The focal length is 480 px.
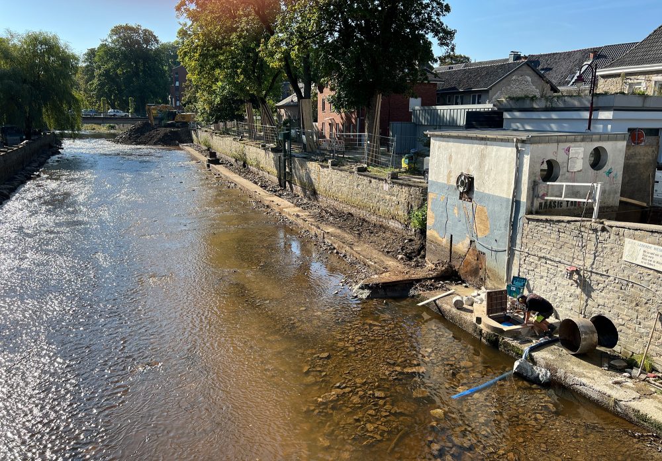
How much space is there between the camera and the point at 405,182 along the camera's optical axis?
626 inches

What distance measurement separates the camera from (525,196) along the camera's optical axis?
32.8ft

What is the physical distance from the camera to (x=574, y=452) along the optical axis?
6.75 metres

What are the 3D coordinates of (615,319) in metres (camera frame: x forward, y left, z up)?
(8.32, -4.96, -1.55)

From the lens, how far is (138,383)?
8.56 m

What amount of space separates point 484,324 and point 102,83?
8347cm

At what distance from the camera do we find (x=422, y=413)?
7.70 m

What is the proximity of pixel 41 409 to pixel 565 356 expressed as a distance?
899 cm

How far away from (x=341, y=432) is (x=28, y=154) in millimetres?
36931

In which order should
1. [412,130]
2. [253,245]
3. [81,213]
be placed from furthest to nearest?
[412,130]
[81,213]
[253,245]

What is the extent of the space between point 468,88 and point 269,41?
1374 centimetres

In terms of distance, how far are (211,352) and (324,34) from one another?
14.7 meters

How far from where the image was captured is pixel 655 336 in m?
7.62

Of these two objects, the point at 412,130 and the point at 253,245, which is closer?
the point at 253,245

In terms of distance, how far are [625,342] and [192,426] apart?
7.32 meters

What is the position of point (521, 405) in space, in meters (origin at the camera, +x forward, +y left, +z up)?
(7.82, -3.11, -2.87)

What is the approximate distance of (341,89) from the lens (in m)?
20.8

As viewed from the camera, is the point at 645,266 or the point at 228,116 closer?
the point at 645,266

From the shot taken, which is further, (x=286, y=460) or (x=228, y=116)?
(x=228, y=116)

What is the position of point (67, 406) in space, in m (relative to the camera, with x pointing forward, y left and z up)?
(7.96, 4.40, -2.94)

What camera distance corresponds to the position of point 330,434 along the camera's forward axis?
7234 millimetres

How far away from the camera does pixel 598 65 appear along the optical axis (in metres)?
32.2

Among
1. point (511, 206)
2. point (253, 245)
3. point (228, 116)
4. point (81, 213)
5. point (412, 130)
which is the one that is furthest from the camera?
point (228, 116)
